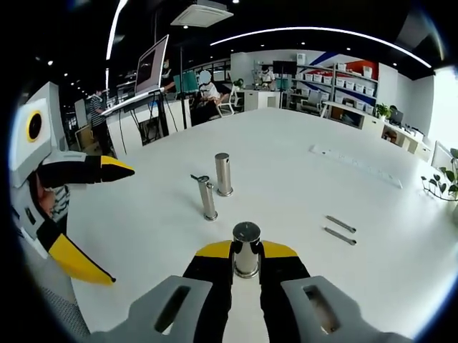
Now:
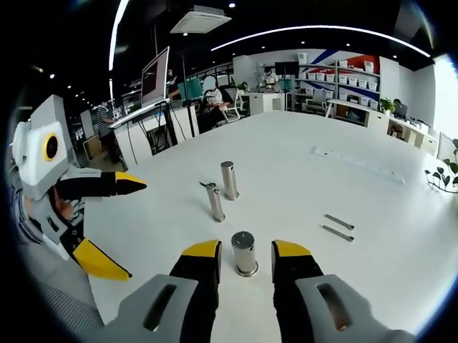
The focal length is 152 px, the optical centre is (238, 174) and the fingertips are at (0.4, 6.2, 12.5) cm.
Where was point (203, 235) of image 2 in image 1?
[193, 235]
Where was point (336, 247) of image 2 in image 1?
[338, 250]
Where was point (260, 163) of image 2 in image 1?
[256, 159]
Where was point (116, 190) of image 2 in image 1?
[101, 176]
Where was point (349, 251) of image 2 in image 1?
[351, 255]
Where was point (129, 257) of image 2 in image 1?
[113, 257]
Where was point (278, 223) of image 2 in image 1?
[275, 222]
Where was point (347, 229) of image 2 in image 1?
[349, 232]
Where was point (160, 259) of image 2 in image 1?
[146, 261]
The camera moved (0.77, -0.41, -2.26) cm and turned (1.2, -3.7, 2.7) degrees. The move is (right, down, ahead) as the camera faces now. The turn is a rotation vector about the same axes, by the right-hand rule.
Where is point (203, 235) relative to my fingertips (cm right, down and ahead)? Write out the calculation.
Match in image 1: (193, 235)
Lens distortion: small
With the camera's turn undone = (193, 235) rotated by (-1.2, 3.7, -2.7) degrees = (206, 240)
Shift in y = 240 - 235 = 5 px, too small to triangulate
Depth by eye ≈ 19.5 cm
Right of the camera ≈ -4.8 cm
Down from the camera ≈ 8.4 cm
Offset = (right, down, depth) - fingertips = (-4.8, 8.4, 19.5) - (0.4, 6.2, 12.5) = (-5.2, 2.2, 7.0) cm
Is that point where the fingertips would close? no
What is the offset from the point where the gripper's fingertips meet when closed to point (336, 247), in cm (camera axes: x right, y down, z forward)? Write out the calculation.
Match in image 1: (338, 250)
Lens distortion: too large to triangulate
Depth by eye ≈ 15.1 cm
Right of the camera ≈ 12.8 cm
Down from the camera ≈ 9.4 cm
Offset = (right, down, depth) - fingertips = (12.8, 9.4, 15.1) - (0.4, 6.2, 12.5) = (12.4, 3.2, 2.6) cm
Is that point where the fingertips would close? no
